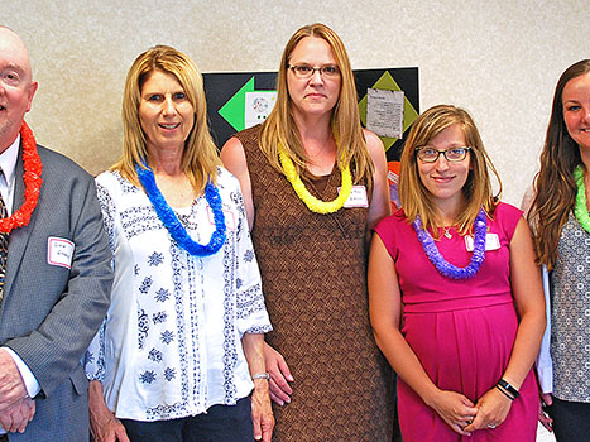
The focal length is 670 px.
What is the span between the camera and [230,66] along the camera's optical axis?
3286 mm

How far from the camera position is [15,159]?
192 centimetres

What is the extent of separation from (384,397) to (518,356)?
52 centimetres

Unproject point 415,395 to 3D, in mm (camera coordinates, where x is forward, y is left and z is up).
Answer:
(2315, -414, -604)

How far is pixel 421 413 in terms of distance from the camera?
2.29 meters

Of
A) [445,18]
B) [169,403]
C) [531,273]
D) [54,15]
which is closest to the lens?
[169,403]

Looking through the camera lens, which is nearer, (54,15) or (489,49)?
(54,15)

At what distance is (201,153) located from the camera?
223cm

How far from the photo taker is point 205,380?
2046 mm

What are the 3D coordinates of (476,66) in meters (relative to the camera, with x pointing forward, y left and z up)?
(3.73, -1.01, 0.86)

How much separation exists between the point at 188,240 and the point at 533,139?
8.35ft

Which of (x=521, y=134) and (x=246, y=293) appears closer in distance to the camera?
(x=246, y=293)

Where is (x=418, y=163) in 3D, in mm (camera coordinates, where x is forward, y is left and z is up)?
(2395, -442, 205)

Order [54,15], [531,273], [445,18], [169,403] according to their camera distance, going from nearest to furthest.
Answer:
[169,403]
[531,273]
[54,15]
[445,18]

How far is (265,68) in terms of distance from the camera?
3348mm

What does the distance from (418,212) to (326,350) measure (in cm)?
59

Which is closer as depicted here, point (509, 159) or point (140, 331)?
point (140, 331)

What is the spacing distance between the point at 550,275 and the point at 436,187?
0.53 m

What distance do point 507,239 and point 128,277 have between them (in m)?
1.31

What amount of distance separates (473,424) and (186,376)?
3.08 feet

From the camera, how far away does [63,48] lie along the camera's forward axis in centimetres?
300

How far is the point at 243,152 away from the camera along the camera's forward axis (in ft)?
8.07

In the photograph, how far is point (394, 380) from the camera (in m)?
2.56
